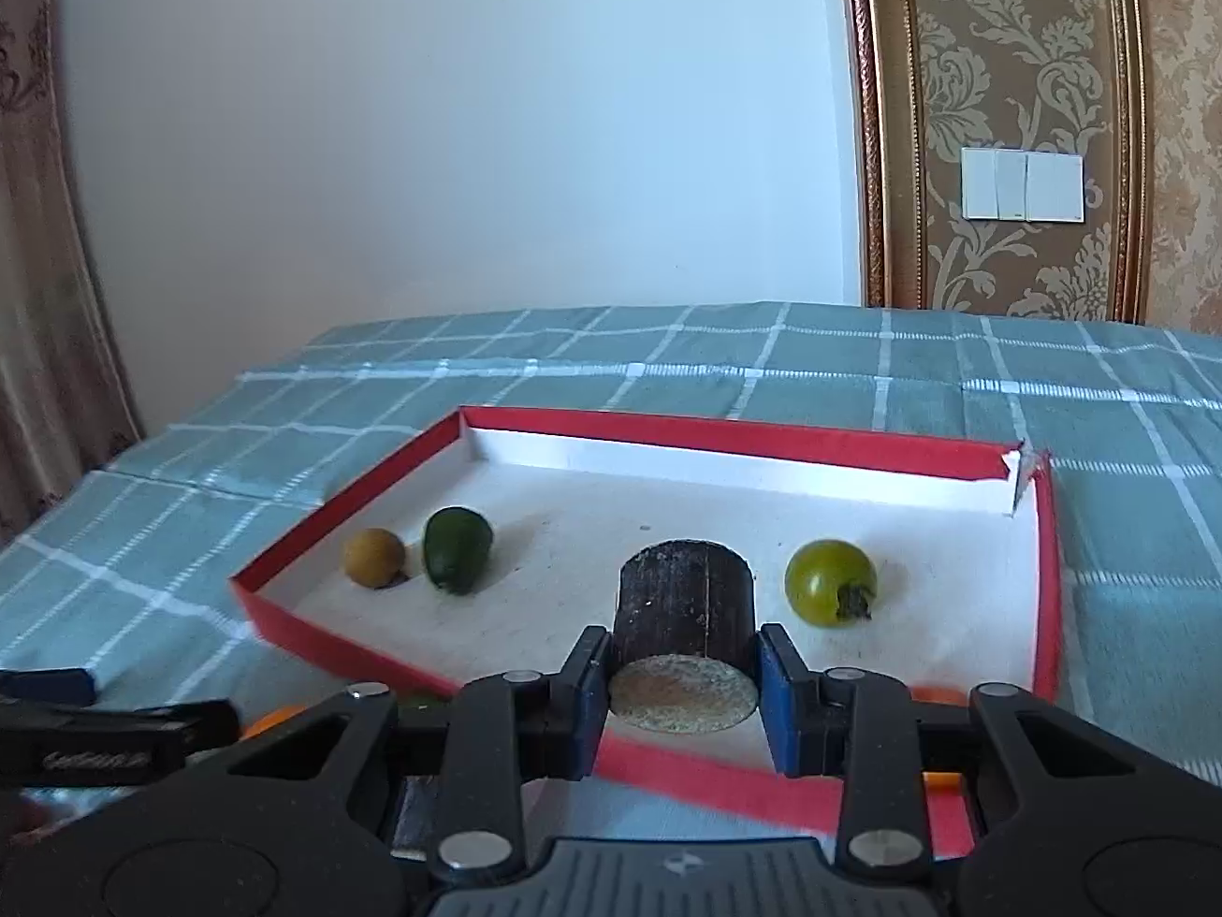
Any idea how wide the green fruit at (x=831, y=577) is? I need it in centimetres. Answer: 3.3 centimetres
